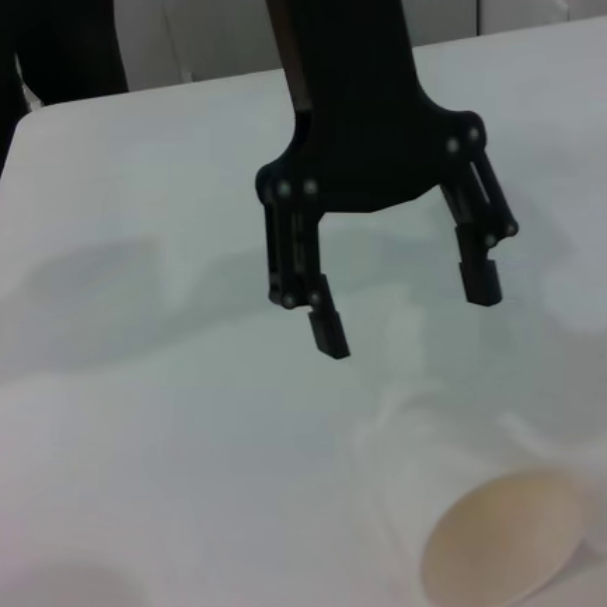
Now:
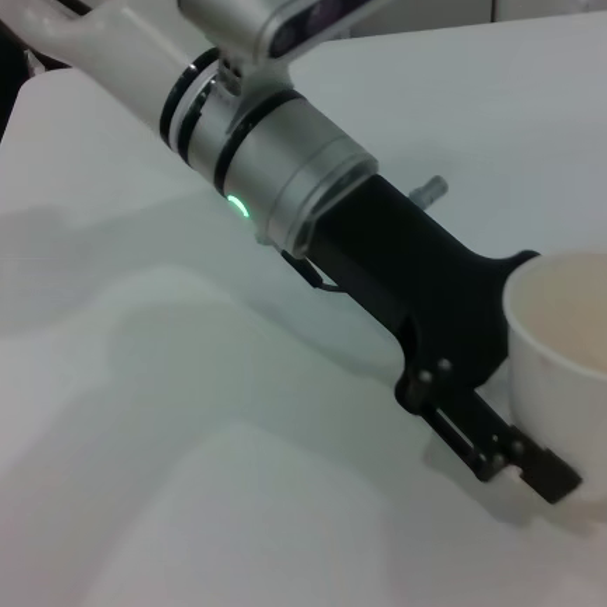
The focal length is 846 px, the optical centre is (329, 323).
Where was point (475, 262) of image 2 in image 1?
moved
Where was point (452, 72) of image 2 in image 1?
[434, 88]
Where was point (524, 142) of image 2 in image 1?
[506, 152]
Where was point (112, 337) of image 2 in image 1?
[116, 359]
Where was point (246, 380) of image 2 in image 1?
[245, 394]
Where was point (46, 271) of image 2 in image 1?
[51, 299]
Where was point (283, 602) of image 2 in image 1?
[289, 602]
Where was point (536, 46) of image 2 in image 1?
[514, 60]
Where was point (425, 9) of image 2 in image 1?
[411, 26]
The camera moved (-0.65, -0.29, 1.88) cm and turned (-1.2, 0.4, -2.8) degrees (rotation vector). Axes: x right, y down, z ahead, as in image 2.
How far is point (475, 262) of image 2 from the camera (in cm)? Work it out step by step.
Same point in image 1: it moved, so can't triangulate
Estimated depth ~ 33.3 cm
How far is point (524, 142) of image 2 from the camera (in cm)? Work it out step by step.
Same point in image 1: (506, 152)
Lens distortion: small
With the camera's turn undone = (506, 152) rotated by (1.2, -0.4, 2.8) degrees = (509, 143)
Disparity in x = 509 - 524 = -15 px
Pixels from centre = 509 - 329 = 180 px
Depth = (focal length * move right - pixels from centre * move ahead) / disparity = (846 * (-0.65) - 180 * 1.88) / (-15) = (-549.9 - 338.4) / (-15) = -888.3 / (-15) = 59.2 cm
